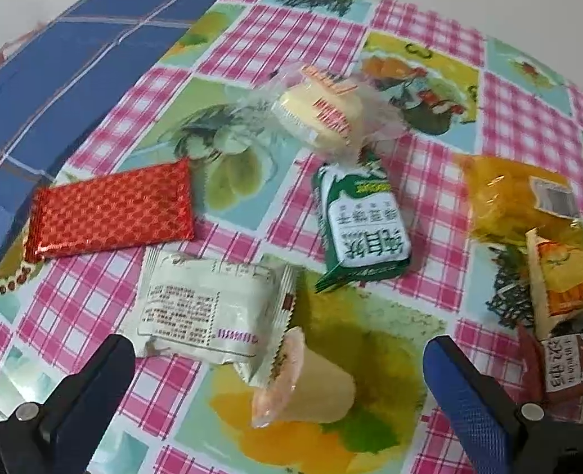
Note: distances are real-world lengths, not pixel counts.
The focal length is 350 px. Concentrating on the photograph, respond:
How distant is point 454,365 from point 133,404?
0.15m

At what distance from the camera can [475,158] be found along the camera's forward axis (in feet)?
0.64

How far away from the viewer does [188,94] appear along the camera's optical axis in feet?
0.83

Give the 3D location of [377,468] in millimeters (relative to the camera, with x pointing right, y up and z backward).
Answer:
(44, -115, -141)

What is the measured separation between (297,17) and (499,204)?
0.26 m

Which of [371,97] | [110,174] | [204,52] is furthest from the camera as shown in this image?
[204,52]

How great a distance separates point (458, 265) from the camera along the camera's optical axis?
195mm

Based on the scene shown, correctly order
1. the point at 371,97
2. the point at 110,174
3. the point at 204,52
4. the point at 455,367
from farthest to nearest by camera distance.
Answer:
the point at 204,52, the point at 371,97, the point at 110,174, the point at 455,367

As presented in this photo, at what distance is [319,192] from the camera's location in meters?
0.19

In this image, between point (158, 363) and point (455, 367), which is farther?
point (158, 363)

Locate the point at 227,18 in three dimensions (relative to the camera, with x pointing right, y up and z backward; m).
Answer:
(-0.064, 0.227, -0.302)

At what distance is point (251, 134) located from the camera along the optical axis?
23.6cm

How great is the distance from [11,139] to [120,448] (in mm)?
285

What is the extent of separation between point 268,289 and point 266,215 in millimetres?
54

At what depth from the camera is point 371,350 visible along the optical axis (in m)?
0.17

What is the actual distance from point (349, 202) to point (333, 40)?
194 millimetres

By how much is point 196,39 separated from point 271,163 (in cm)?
17.7

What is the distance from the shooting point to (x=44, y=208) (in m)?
0.19

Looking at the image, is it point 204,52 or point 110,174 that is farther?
point 204,52

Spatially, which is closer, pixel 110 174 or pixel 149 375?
pixel 149 375

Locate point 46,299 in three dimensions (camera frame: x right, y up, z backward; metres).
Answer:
(-0.152, -0.039, -0.174)

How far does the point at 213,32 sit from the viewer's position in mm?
293

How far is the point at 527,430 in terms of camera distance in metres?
0.06
